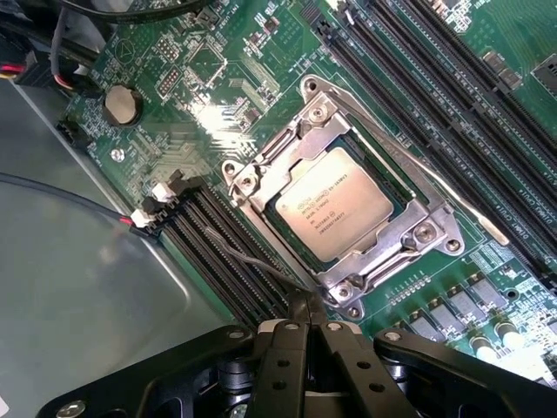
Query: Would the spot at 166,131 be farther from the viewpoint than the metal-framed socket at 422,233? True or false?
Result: true
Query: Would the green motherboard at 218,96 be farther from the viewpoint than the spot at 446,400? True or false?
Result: true
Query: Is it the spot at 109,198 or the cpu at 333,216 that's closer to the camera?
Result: Going with the cpu at 333,216.
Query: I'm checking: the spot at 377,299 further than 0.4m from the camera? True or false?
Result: false
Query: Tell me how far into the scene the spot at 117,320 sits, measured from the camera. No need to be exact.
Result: It's about 15cm away.
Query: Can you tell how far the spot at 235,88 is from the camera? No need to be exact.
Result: Looks like 17cm.
